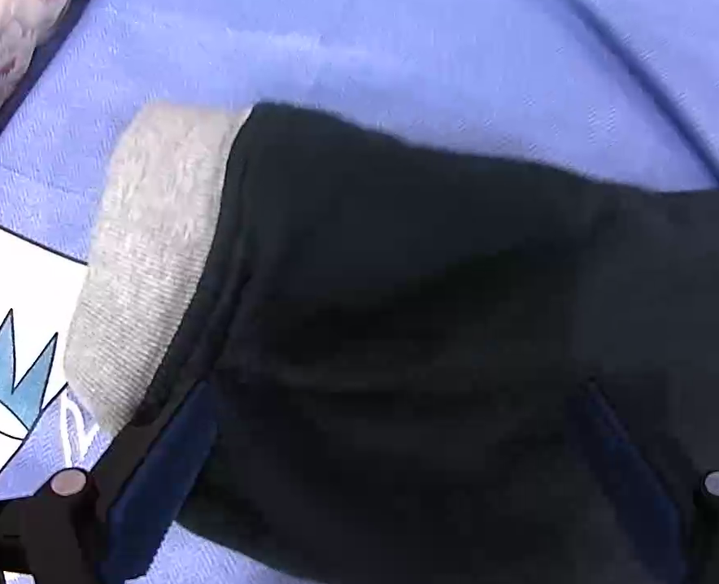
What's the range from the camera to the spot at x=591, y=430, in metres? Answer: Roughly 0.097 m.
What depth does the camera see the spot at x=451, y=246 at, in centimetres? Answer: Looks like 14.9 cm.
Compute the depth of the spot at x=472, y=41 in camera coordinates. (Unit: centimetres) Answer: Its depth is about 19.4 cm.
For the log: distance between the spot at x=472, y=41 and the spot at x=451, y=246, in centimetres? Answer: The distance is about 10.7 cm.
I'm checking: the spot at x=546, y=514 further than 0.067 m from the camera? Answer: Yes.
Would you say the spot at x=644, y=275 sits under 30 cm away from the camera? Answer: Yes.
